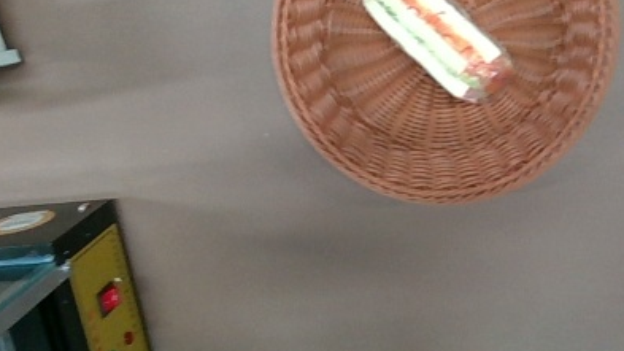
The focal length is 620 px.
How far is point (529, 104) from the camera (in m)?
0.57
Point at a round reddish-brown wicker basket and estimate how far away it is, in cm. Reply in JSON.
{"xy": [345, 108], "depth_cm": 58.6}
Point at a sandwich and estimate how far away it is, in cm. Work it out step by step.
Pixel: (431, 32)
Opposite edges: (408, 55), (454, 7)
Apparent span = √((454 − 408)² + (55 − 7)²) = 66 px
Real span ≈ 5.1 cm
Distance = focal length × real span / apparent span = 620 × 5.1 / 66 = 47.9 cm
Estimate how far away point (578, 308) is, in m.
0.66
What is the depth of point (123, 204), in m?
0.64
